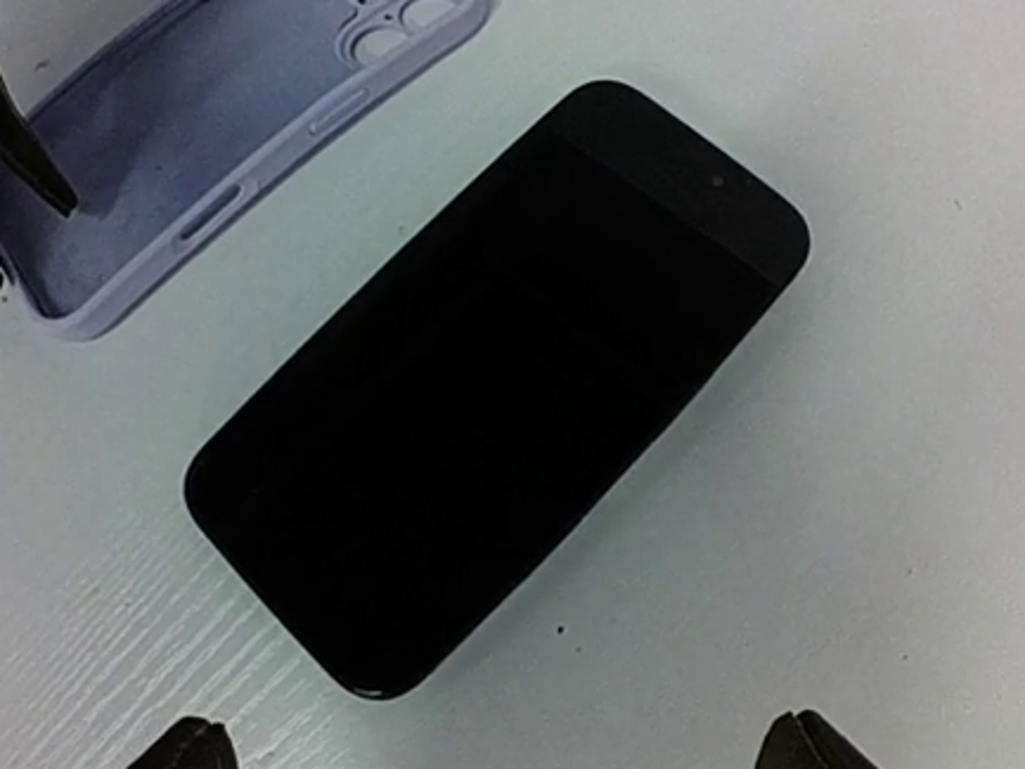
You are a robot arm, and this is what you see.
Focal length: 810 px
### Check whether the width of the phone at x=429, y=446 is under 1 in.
No

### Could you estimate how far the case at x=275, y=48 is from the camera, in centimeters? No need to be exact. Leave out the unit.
22

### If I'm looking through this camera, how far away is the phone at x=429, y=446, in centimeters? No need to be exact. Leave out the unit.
17

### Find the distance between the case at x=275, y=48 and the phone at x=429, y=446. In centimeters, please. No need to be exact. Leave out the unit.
12

